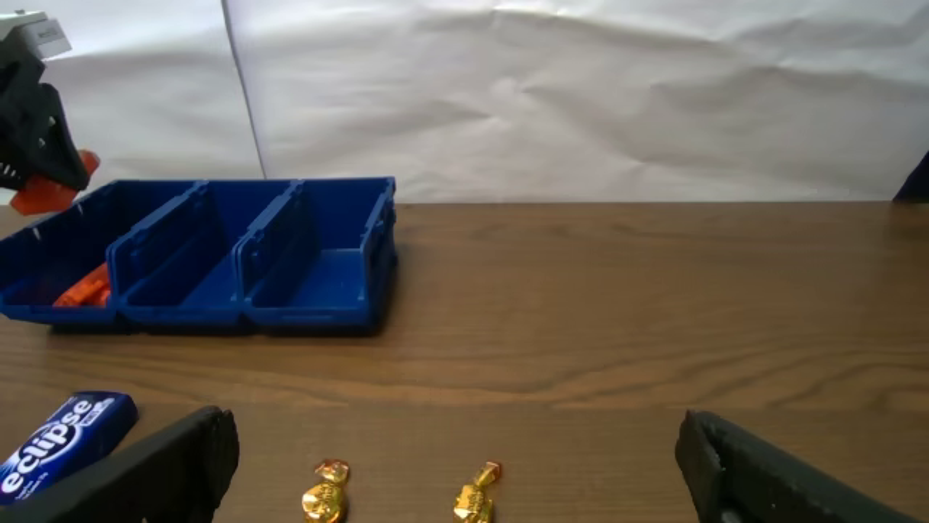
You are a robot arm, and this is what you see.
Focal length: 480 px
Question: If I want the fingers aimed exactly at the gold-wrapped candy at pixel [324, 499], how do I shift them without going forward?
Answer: Left 7.8 centimeters and down 16.2 centimeters.

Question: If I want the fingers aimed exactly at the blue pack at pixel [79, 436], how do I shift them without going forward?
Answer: Left 22.0 centimeters and down 13.9 centimeters.

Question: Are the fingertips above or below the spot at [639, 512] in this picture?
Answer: Above.

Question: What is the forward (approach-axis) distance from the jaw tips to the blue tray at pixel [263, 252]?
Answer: 25.6 centimeters.

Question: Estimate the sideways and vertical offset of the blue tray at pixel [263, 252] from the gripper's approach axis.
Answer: Left 16.1 centimeters and down 9.3 centimeters.

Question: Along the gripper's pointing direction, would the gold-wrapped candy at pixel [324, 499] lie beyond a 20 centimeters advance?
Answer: No.

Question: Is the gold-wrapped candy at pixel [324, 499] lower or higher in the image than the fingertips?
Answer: Lower.

